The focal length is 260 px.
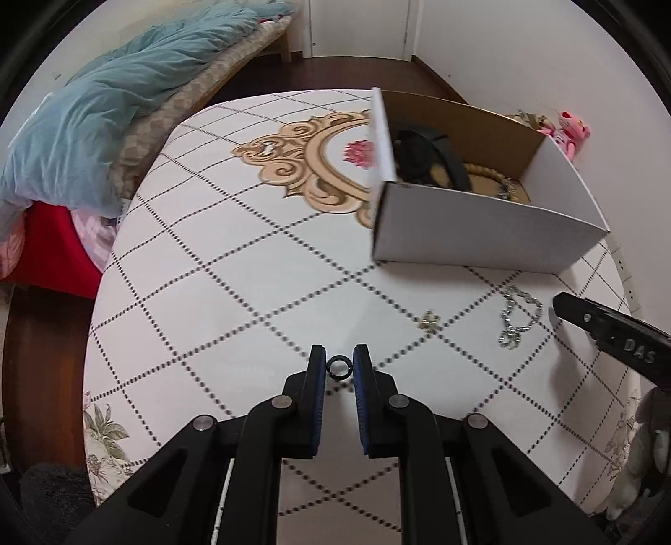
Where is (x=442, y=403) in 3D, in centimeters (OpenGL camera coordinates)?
(6.2, -7.0, -13.1)

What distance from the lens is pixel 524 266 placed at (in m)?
0.162

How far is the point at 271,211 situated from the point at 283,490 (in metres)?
0.192

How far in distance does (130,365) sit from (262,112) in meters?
0.313

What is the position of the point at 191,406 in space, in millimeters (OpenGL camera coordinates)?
(-89, -75, -127)

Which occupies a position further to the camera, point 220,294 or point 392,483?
point 220,294

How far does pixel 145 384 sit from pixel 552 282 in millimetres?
327

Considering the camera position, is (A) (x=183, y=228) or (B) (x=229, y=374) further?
(A) (x=183, y=228)

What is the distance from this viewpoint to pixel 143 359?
0.137m

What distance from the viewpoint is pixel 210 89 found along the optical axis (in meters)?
0.458

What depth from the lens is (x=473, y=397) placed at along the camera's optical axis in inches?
5.17

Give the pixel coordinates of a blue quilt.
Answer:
(105, 117)

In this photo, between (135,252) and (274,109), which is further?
(274,109)

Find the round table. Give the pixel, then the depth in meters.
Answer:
[210,273], 0.167 meters

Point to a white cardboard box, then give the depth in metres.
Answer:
[474,231], 0.131 metres

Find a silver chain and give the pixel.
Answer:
[514,314]

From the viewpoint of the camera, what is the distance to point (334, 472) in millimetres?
115

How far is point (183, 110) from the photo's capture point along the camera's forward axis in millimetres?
379

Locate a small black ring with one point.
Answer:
[339,368]

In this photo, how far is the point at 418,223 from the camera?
0.426ft

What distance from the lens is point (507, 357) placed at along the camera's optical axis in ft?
0.462

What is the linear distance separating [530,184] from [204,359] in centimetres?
32.5
